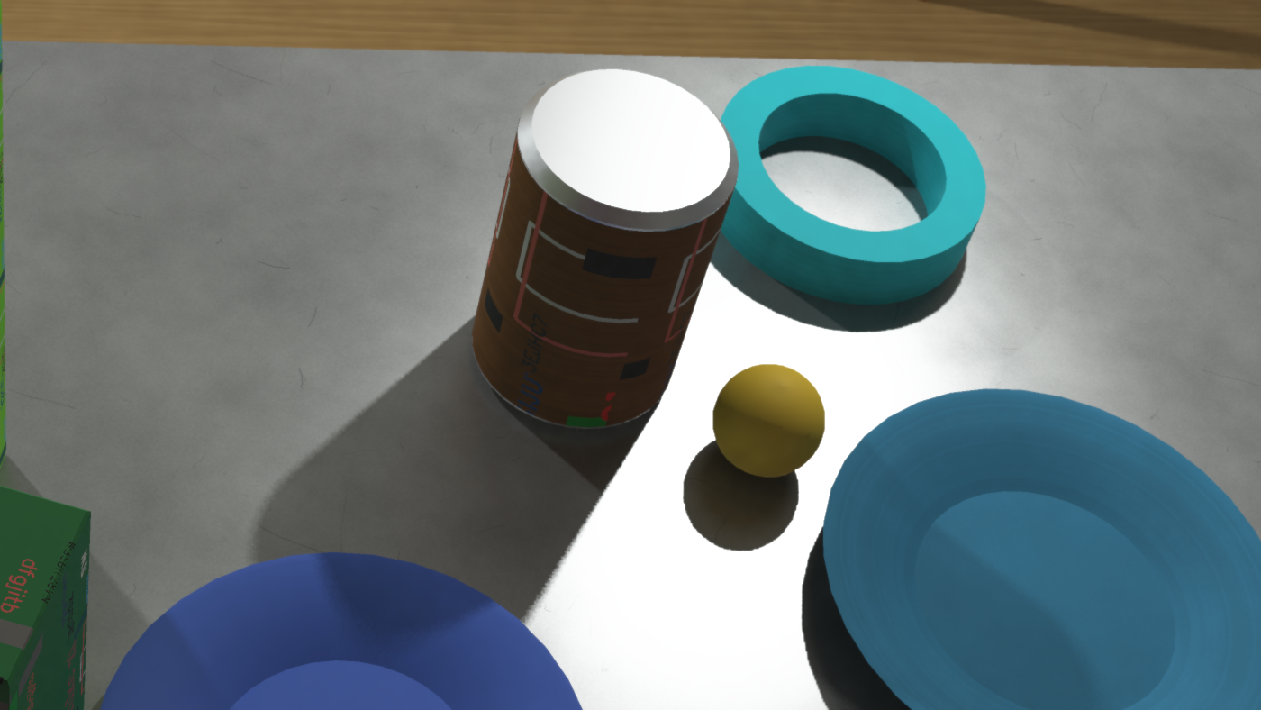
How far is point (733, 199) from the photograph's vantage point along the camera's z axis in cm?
86.0

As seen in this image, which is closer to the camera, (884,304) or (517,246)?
(517,246)

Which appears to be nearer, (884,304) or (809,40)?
(884,304)

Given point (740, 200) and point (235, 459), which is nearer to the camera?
point (235, 459)

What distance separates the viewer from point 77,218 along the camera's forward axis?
812mm

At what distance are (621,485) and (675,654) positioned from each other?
0.070 metres

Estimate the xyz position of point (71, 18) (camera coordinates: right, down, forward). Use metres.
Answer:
(-0.452, -0.272, 1.819)

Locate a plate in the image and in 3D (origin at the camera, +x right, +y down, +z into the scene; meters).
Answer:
[1041, 561], at (0.145, 0.073, 0.793)

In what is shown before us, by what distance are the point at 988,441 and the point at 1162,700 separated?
0.113 metres

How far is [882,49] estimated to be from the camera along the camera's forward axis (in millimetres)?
2000

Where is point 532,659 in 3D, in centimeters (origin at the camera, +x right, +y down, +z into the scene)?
(-3.1, 9.6, 71.0)

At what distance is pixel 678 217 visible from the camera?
71.9 cm

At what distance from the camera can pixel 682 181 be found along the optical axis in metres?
0.727

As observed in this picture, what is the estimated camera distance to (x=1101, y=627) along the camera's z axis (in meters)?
0.779

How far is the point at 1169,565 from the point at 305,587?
1.008 ft

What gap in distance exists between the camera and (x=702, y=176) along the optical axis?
0.731m

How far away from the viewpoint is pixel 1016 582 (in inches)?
30.87

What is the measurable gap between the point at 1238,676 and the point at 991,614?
8.5cm
